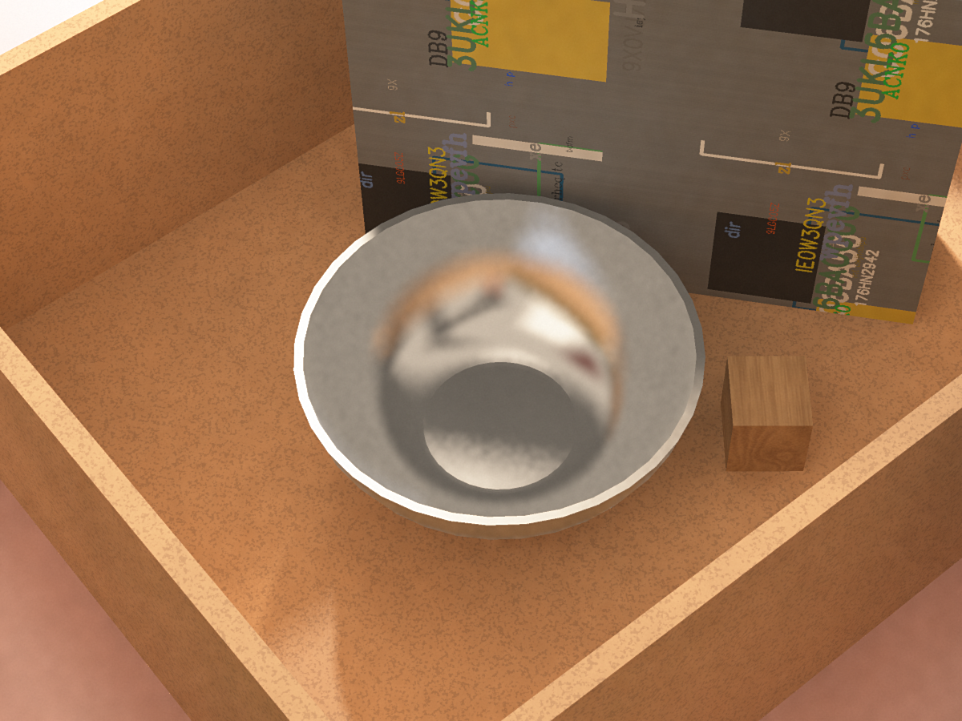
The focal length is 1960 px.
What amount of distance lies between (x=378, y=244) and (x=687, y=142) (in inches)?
4.50

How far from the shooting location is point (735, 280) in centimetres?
72.4

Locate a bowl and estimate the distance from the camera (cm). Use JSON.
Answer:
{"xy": [499, 364], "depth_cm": 71.3}

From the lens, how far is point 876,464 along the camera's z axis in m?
0.551

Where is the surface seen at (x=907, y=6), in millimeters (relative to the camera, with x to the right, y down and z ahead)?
(131, -109, 601)

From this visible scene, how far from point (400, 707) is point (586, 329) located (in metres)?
0.157

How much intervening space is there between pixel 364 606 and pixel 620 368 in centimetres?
12.6

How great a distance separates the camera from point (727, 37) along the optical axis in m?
0.626

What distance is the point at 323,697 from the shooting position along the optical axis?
640mm

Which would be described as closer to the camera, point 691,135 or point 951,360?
point 691,135

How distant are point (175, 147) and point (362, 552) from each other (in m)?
0.171

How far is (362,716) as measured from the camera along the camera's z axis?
63.6 centimetres

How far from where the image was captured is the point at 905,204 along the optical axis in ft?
2.208

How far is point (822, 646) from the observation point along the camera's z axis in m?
0.629

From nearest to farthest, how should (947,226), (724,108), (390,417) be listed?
(724,108) < (390,417) < (947,226)

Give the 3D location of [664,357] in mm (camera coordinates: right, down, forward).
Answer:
(64, -1, 683)

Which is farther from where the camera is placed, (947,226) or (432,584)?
(947,226)

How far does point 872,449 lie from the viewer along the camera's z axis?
55.4 cm
